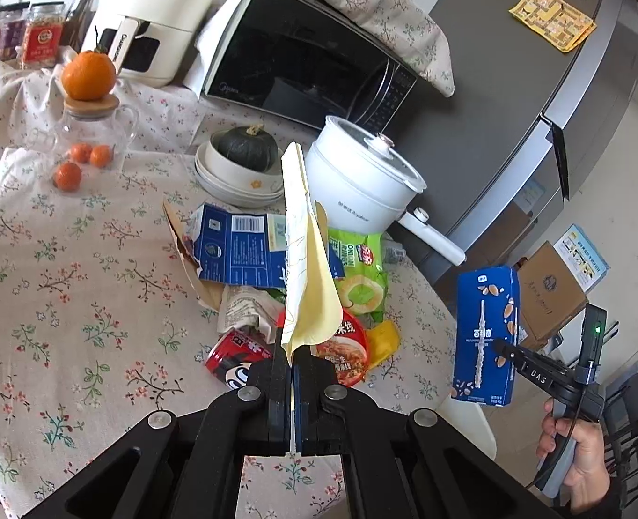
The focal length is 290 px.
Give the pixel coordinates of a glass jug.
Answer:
(91,143)

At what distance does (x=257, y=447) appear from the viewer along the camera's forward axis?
6.4 centimetres

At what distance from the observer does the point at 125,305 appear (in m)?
0.249

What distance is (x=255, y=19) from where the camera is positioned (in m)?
0.363

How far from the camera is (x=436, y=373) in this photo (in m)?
0.437

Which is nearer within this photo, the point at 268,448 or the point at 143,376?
the point at 268,448

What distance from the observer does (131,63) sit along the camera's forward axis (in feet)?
1.215

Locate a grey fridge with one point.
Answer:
(536, 63)

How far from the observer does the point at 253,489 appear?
0.630 feet

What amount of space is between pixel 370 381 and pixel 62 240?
0.432m

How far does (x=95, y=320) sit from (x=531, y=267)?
147.7 cm

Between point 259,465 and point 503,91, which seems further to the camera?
point 503,91

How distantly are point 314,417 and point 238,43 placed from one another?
0.549 metres

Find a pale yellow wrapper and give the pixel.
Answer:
(309,274)

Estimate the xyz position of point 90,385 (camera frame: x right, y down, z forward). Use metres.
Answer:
(-0.198, 0.112, 0.175)

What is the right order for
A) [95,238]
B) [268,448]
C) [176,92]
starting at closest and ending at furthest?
[268,448] < [95,238] < [176,92]

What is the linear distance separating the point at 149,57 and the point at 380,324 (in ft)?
2.092

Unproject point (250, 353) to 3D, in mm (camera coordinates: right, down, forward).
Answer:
(-61, 84, 243)

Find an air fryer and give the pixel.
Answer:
(157, 16)

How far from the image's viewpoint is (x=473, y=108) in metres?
0.654

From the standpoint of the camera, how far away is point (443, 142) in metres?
0.737

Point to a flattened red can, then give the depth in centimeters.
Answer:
(231,358), 23.5 centimeters

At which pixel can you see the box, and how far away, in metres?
[487, 335], 0.338 metres
